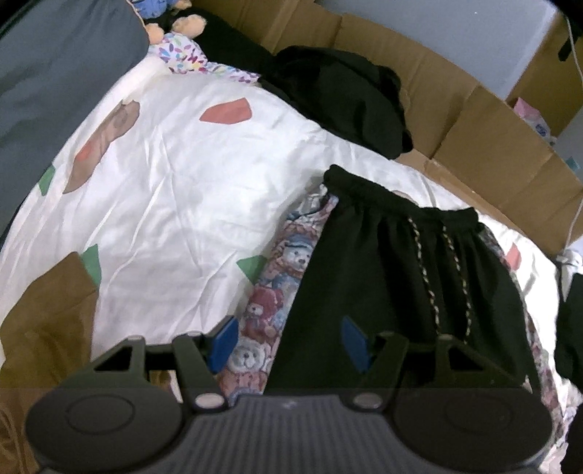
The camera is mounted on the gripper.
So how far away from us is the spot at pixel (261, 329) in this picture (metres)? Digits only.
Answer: 0.248
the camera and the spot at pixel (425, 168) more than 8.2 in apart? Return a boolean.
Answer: True
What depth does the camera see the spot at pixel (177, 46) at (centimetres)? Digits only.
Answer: 36.4
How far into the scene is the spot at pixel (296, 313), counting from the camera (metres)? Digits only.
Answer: 0.268
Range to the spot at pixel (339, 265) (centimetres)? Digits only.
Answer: 29.7
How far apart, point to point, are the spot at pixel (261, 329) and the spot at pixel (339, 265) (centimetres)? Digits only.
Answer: 11.3
